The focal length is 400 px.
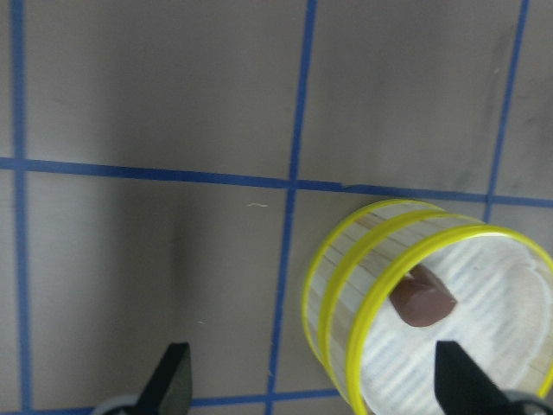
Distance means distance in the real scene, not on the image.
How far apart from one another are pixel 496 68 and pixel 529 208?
177mm

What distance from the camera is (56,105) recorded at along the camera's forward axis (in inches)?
13.25

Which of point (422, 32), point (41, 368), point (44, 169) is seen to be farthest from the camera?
point (422, 32)

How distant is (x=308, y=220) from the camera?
1.369ft

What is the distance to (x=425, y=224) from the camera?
35.3 cm

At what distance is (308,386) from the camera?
457mm

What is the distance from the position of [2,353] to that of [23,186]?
15.7cm

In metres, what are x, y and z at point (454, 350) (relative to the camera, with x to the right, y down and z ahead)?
(0.059, 0.049, 0.136)

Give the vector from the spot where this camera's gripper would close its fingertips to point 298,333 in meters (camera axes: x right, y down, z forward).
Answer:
(0.008, 0.081, 0.280)

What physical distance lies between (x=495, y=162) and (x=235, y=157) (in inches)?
12.02

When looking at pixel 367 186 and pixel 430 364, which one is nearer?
pixel 430 364

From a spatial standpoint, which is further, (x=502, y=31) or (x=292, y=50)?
(x=502, y=31)

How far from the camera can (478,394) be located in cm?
11.4

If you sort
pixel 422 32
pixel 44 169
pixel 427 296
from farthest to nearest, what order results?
pixel 422 32
pixel 44 169
pixel 427 296

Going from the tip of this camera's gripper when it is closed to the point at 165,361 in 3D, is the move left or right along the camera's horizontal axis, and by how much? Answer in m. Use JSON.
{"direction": "left", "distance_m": 0.050}

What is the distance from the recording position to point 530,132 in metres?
0.47

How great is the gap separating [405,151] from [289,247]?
0.533 ft

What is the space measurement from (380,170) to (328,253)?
10.7 cm

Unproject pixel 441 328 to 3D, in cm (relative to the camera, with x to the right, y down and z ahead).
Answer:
(15.3, 11.6, 37.9)

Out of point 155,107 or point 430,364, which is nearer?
point 155,107

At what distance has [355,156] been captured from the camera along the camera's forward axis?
1.369 ft

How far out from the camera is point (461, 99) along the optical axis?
0.44 m

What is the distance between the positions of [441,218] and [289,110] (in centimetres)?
17.4

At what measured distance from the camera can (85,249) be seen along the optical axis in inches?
14.40

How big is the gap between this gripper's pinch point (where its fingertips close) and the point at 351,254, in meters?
0.22

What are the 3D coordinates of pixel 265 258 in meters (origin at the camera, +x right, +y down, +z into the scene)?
(-0.015, 0.053, 0.413)

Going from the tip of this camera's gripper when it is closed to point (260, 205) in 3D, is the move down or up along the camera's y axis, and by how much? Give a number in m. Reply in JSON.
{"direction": "up", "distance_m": 0.060}
